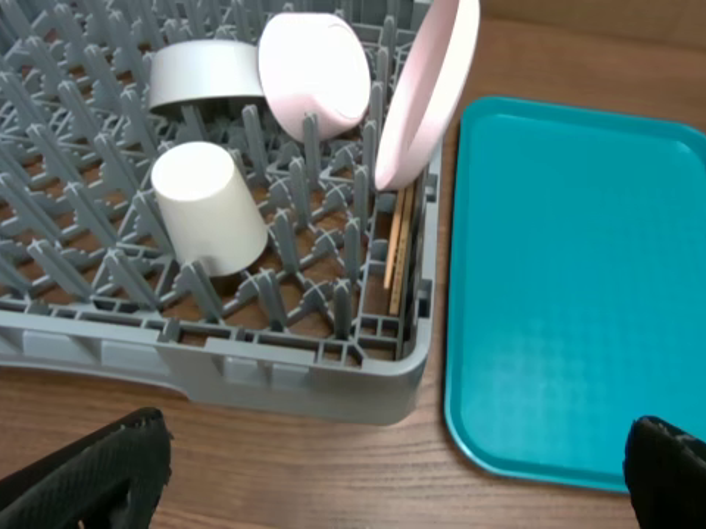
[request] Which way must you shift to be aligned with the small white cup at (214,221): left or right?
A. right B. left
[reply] B
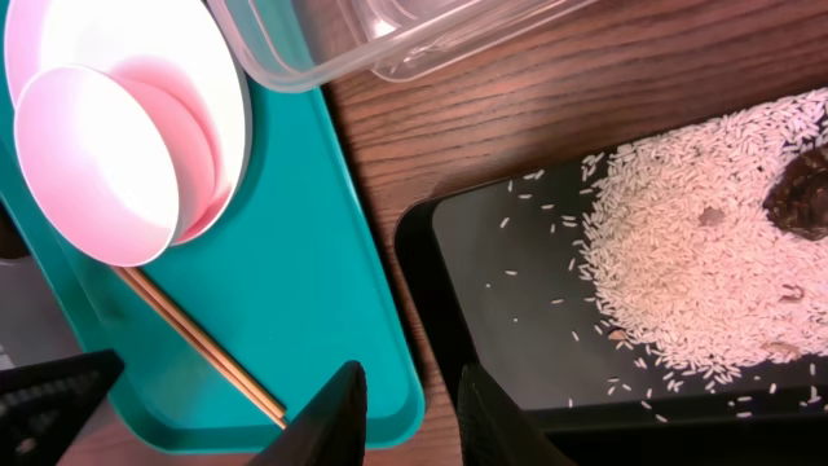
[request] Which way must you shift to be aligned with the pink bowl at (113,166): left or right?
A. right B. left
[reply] B
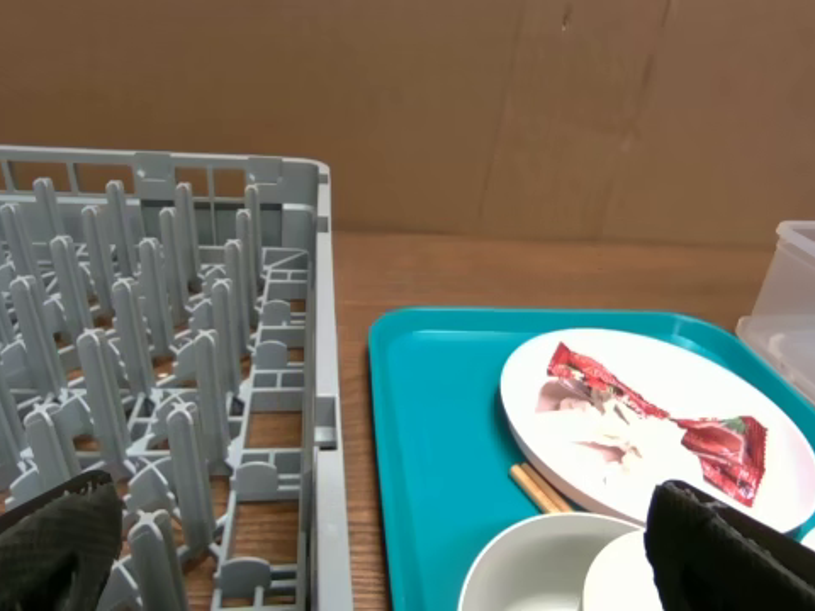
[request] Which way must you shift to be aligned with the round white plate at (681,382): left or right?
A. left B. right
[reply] B
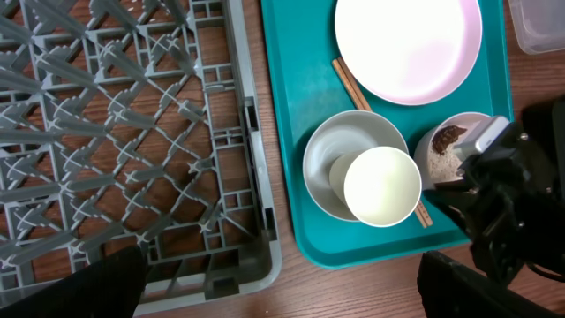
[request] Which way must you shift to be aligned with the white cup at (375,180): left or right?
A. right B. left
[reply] A
